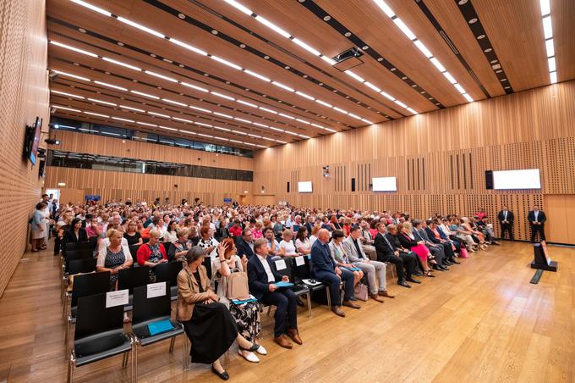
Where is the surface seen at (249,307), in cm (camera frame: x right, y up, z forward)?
(-45, -138, 304)

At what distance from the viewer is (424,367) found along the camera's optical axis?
8.78 ft

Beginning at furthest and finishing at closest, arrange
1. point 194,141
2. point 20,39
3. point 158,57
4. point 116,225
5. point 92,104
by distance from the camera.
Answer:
point 194,141 > point 92,104 > point 158,57 > point 116,225 > point 20,39

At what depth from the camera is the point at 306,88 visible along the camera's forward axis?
11.3 metres

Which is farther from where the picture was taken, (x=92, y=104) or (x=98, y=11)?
(x=92, y=104)

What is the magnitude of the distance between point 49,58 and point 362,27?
1061cm

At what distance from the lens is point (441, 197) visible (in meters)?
13.1

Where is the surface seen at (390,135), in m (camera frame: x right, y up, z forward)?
(6.26, 3.42, 15.46)

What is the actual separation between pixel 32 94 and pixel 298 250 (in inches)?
277

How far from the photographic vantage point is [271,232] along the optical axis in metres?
5.04

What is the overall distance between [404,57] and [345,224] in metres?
6.00

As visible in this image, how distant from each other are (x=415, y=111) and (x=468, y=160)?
12.2 ft

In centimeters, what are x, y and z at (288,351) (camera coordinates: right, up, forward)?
(1, -186, 296)

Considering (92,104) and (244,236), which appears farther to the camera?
(92,104)

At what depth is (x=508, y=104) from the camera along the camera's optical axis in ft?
37.4

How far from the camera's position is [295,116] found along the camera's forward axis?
1495 cm

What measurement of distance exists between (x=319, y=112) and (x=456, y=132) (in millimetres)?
7069

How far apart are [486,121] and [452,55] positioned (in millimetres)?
5413

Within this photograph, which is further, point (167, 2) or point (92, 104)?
point (92, 104)

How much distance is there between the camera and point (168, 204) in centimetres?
1978

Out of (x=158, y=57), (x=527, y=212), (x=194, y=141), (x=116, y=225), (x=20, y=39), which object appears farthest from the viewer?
(x=194, y=141)

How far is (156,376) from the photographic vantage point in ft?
8.14

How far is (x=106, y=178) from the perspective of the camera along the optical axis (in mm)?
18047
